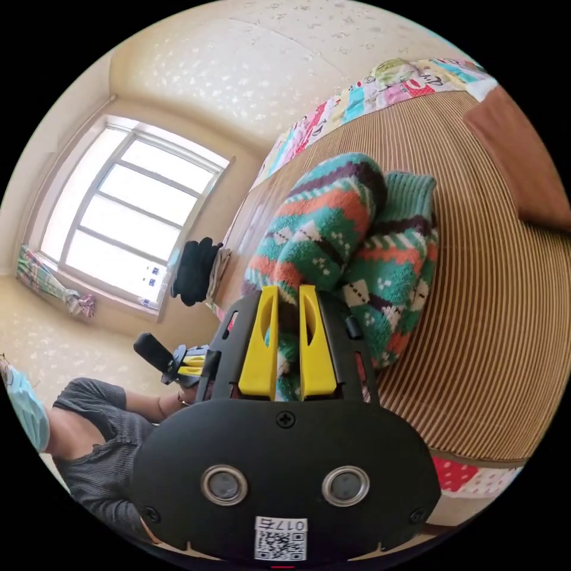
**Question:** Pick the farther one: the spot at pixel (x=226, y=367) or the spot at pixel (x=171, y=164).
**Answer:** The spot at pixel (x=171, y=164).

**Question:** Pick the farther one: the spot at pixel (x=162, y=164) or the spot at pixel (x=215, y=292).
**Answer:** The spot at pixel (x=162, y=164).

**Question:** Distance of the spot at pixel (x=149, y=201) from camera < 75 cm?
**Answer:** Nope.

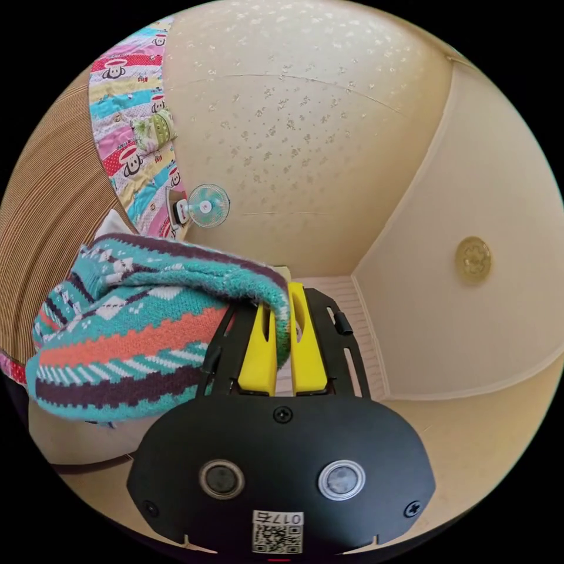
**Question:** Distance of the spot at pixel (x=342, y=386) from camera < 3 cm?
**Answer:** Nope.

